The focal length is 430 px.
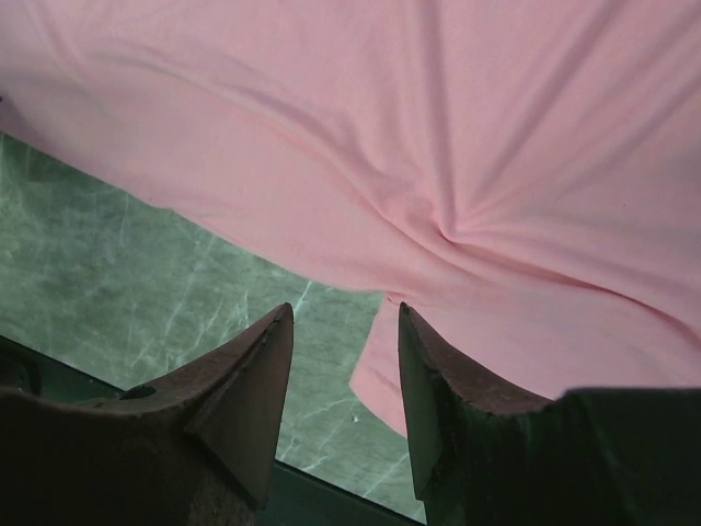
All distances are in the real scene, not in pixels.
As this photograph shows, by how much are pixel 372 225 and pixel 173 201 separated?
0.15m

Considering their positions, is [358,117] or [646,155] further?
[358,117]

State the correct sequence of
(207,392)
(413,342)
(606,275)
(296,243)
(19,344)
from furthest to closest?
(19,344)
(296,243)
(606,275)
(413,342)
(207,392)

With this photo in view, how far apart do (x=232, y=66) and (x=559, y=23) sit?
0.18 m

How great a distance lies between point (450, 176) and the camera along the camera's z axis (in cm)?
23.8

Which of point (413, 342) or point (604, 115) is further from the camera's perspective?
point (604, 115)

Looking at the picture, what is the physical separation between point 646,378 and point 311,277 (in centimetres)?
20.7

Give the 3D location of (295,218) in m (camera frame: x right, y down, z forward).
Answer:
(-0.042, -0.027, 0.281)

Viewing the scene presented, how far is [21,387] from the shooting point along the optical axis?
0.44 metres

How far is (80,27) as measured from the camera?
0.29 meters

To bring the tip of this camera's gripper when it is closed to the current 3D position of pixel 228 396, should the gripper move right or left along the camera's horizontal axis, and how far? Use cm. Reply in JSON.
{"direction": "left", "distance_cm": 1.9}

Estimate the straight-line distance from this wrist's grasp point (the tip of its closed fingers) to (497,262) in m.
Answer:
0.13

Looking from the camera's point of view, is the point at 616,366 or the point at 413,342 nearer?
the point at 413,342

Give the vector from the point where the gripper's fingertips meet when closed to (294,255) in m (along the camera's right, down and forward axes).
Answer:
(-0.039, -0.022, 0.141)

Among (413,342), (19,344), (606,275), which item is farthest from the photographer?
(19,344)

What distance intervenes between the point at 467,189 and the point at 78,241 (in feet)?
1.06

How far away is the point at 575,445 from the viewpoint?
34mm

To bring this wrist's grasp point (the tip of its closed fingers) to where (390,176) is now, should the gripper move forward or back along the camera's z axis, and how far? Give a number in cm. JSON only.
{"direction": "forward", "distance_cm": 10.0}

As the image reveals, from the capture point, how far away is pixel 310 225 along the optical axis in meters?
0.28

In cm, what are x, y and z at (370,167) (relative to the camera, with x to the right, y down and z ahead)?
(0.7, -5.5, 25.1)

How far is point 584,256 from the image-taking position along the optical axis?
0.747 feet

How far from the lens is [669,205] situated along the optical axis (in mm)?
207

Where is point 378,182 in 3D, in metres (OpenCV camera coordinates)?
(0.011, -0.046, 0.253)

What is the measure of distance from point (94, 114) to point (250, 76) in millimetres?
137

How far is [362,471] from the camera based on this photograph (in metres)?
0.33

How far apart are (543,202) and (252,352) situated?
183 millimetres

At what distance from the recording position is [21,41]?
31.3cm
